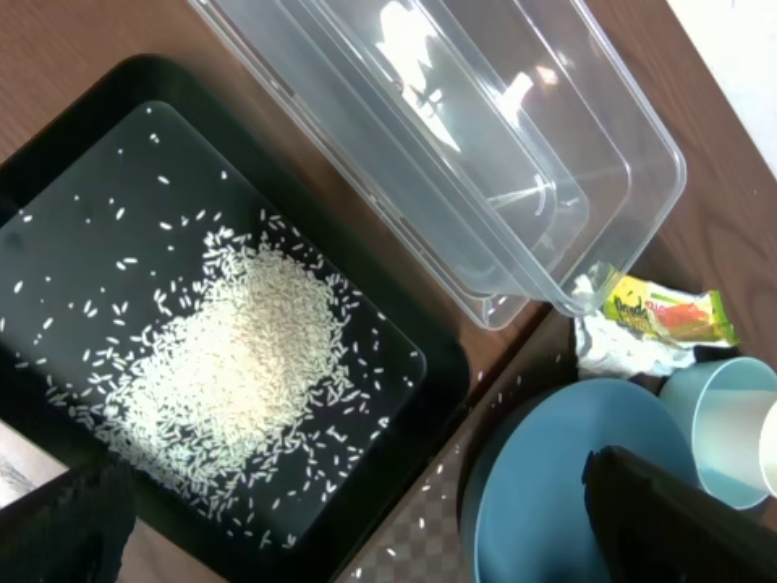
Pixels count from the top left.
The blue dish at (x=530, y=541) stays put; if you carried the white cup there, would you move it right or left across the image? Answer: Left
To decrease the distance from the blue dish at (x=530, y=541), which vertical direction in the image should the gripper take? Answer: Down
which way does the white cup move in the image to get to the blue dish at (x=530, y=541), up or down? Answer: Down
